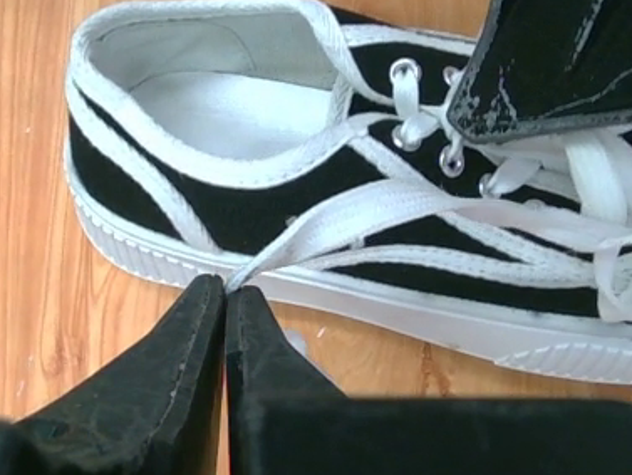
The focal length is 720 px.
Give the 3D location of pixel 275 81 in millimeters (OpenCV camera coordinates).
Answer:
(-13, -47, 216)

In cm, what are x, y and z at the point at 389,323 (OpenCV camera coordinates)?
(2.2, 2.7, 23.0)

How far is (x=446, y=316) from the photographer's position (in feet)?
0.70

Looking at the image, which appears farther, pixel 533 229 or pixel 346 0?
pixel 346 0

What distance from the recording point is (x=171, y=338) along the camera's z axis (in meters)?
0.11

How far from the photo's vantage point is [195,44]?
0.698 feet

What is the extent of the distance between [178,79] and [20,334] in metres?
0.13

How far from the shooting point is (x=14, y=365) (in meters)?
0.28

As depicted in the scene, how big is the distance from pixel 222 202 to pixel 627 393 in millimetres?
168

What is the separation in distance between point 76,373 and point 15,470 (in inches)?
10.05

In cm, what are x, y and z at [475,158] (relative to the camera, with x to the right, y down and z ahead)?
(4.3, -2.2, 20.1)

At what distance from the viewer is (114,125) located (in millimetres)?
193

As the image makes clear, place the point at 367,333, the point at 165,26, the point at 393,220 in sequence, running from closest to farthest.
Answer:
1. the point at 393,220
2. the point at 165,26
3. the point at 367,333

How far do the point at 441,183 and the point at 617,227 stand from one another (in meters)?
0.04

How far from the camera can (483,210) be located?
192 millimetres

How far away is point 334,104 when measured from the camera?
0.676 feet

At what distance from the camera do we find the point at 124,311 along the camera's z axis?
27.7cm

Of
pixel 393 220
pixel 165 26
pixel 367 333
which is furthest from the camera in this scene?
pixel 367 333

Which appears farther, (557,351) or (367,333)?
(367,333)

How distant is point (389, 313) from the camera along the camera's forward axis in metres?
0.22

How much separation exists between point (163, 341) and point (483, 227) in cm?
12.0

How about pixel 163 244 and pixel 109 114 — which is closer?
pixel 109 114
